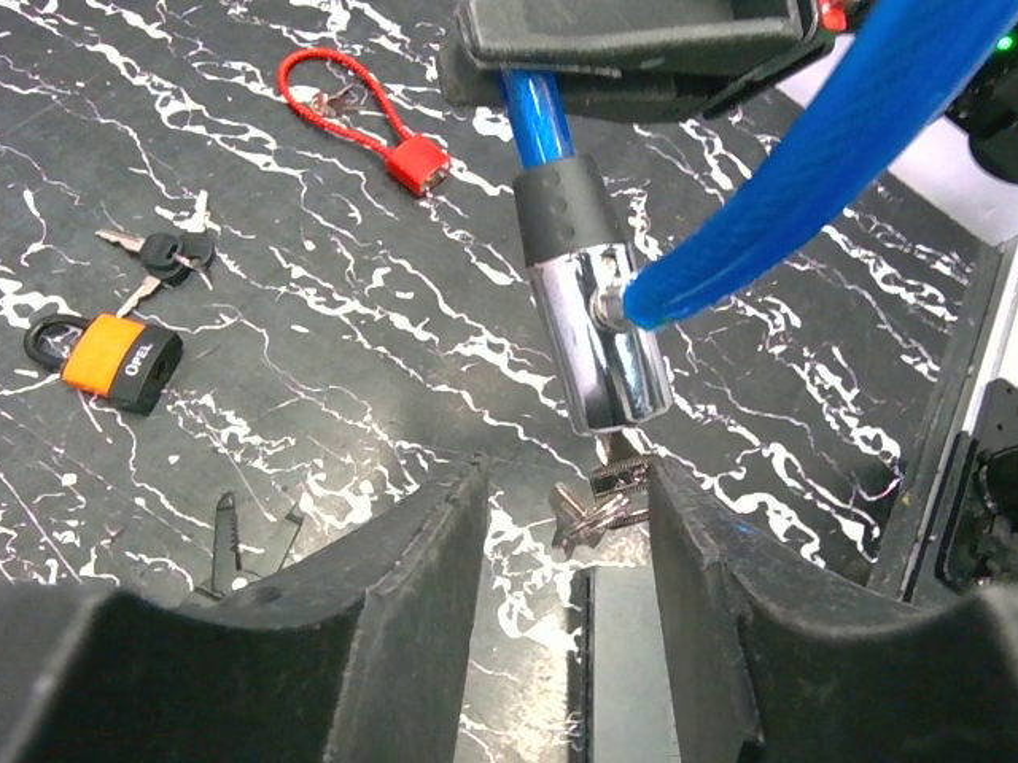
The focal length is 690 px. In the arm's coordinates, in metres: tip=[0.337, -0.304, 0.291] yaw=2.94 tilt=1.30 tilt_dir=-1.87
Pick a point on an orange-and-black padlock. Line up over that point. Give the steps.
Orange-and-black padlock: pixel (118, 366)
Spot straight below the gripper: (418, 600)
Gap right in the image ≈ -0.170 m
Gap up in the image ≈ 0.110 m
Image right, in the arm's axes = (cos(yaw), sin(yaw)) = (cos(2.94), sin(2.94)) = (-0.980, 0.200)
Image up, in the arm's axes = (-sin(yaw), cos(yaw)) = (-0.200, -0.980)
Move = gap right × image right + gap up × image up = -0.170 × (-0.980, 0.200) + 0.110 × (-0.200, -0.980) = (0.145, -0.142) m
Goal = tip + move = (0.337, -0.304) + (0.145, -0.142) = (0.482, -0.446) m
Distance to move = √(0.145² + (-0.142)²) = 0.203 m
Already lined up (within 0.02 m)? 0.203 ≥ 0.02, so no
